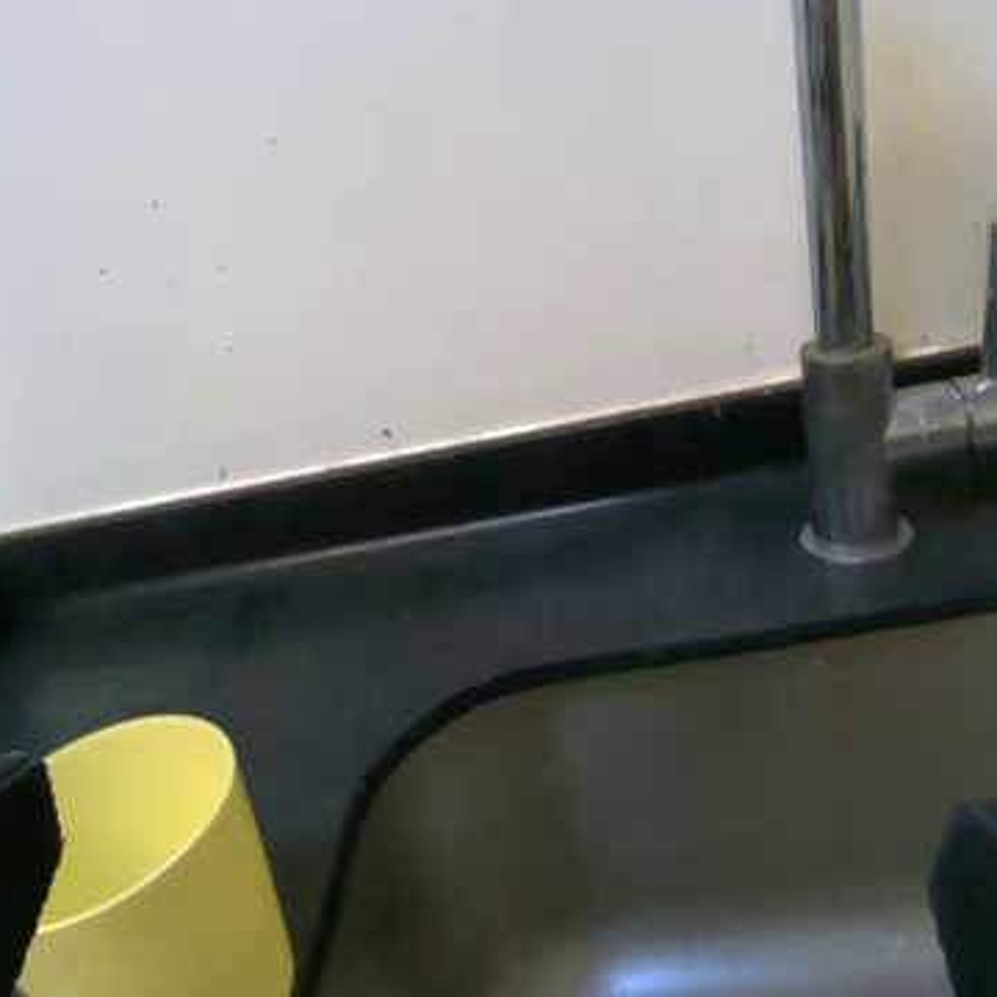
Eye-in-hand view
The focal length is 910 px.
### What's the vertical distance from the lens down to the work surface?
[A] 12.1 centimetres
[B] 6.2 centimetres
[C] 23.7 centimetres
[C] 23.7 centimetres

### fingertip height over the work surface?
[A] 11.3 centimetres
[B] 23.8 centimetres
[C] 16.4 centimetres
[C] 16.4 centimetres

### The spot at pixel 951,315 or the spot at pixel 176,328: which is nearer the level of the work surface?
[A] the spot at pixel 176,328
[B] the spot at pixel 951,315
[B] the spot at pixel 951,315

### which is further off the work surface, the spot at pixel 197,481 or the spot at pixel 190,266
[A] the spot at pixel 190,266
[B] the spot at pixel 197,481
[A] the spot at pixel 190,266

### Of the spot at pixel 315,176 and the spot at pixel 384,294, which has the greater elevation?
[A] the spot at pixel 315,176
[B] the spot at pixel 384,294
[A] the spot at pixel 315,176

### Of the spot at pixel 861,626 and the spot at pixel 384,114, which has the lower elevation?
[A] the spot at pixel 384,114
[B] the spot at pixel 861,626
[B] the spot at pixel 861,626

